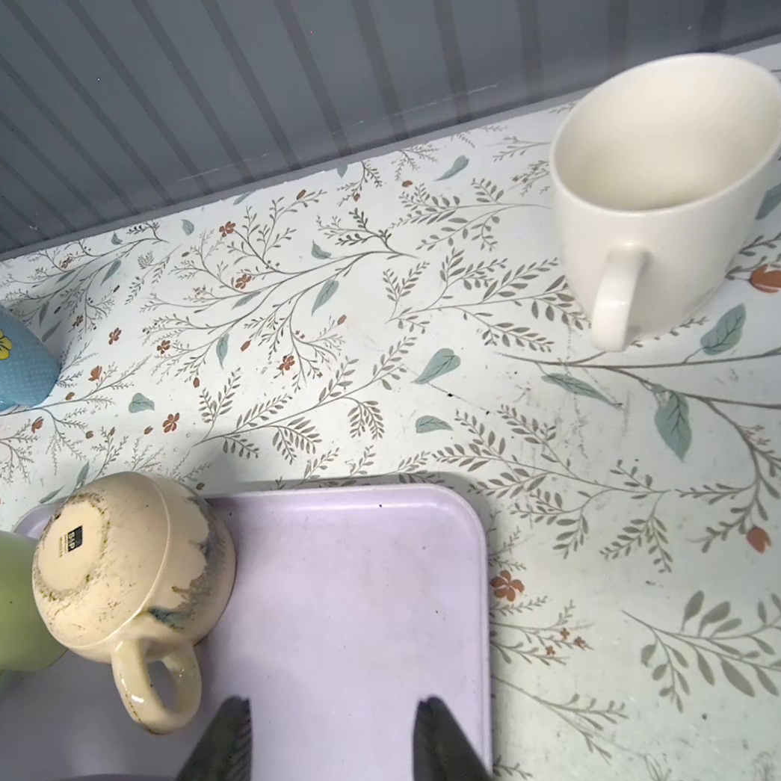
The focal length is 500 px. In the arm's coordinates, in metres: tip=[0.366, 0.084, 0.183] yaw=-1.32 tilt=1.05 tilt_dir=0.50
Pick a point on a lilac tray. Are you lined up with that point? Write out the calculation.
Lilac tray: at (351, 630)
Spot straight below the gripper: (476, 737)
Error right in the picture ≈ -0.060 m
Error up in the picture ≈ 0.048 m
Picture right, in the arm's axes = (cos(yaw), sin(yaw)) = (cos(-1.32), sin(-1.32)) = (0.248, -0.969)
Picture up, in the arm's axes = (-sin(yaw), cos(yaw)) = (0.969, 0.248)
Move = error right × picture right + error up × picture up = -0.060 × (0.248, -0.969) + 0.048 × (0.969, 0.248) = (0.032, 0.070) m
Target = tip + move = (0.366, 0.084) + (0.032, 0.070) = (0.398, 0.154) m
Length of the move = √(0.032² + 0.070²) = 0.077 m
Lined up (within 0.02 m)? 0.077 ≥ 0.02, so no
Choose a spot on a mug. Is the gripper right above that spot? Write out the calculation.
Mug: at (665, 147)
Spot straight below the gripper: (476, 737)
Error right in the picture ≈ 0.136 m
Error up in the picture ≈ 0.227 m
Picture right, in the arm's axes = (cos(yaw), sin(yaw)) = (cos(-1.32), sin(-1.32)) = (0.248, -0.969)
Picture up, in the arm's axes = (-sin(yaw), cos(yaw)) = (0.969, 0.248)
Move = error right × picture right + error up × picture up = 0.136 × (0.248, -0.969) + 0.227 × (0.969, 0.248) = (0.254, -0.075) m
Target = tip + move = (0.366, 0.084) + (0.254, -0.075) = (0.620, 0.009) m
Length of the move = √(0.254² + (-0.075)²) = 0.265 m
Lined up (within 0.02 m)? 0.265 ≥ 0.02, so no
